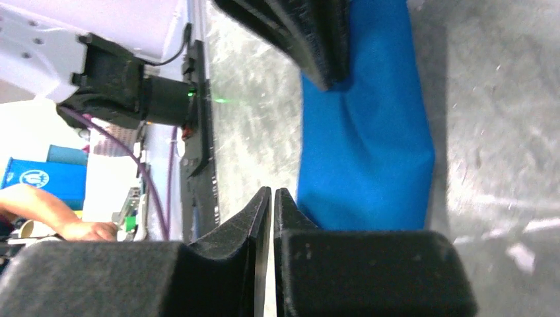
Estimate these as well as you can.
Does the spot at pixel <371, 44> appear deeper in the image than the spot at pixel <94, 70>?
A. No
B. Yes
A. No
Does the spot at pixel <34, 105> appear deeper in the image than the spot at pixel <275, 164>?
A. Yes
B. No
A. Yes
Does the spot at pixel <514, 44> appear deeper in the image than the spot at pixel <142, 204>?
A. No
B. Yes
A. No
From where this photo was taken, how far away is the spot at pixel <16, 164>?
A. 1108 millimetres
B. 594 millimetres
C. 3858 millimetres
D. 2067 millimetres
D. 2067 millimetres
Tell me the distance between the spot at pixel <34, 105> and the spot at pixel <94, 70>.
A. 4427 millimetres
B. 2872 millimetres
B. 2872 millimetres
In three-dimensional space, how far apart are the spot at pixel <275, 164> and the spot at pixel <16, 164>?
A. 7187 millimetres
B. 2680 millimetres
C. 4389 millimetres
B. 2680 millimetres
